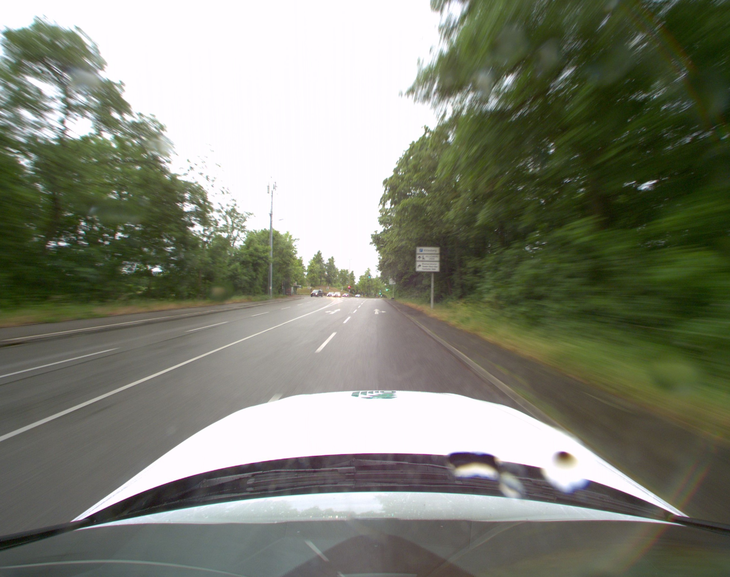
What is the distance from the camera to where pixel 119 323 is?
12.1 m

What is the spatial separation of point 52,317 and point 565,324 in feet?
60.4

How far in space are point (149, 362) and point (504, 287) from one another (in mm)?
10892

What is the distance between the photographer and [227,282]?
106ft

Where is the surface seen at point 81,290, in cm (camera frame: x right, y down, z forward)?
(-1575, 18, 1490)

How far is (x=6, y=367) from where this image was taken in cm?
561

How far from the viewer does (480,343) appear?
7.01 m

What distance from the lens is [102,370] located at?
533 centimetres

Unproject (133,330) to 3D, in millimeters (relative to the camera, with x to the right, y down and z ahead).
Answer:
(-9328, 1694, 10777)

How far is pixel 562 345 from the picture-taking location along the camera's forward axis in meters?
4.77

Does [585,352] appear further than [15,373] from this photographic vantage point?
No

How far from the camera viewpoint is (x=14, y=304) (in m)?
12.0

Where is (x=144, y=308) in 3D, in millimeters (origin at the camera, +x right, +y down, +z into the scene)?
(-13650, 1282, 16492)

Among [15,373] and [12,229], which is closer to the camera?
[15,373]

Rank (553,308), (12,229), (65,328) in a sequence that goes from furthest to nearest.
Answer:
1. (12,229)
2. (65,328)
3. (553,308)

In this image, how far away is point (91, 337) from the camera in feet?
30.2

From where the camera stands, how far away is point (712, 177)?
4749mm

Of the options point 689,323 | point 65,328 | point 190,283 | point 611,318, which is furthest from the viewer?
point 190,283

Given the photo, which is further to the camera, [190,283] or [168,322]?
[190,283]

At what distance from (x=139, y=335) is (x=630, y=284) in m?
13.8

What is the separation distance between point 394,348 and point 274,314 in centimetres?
1241

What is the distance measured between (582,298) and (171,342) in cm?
1069

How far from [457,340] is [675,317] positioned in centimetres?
409
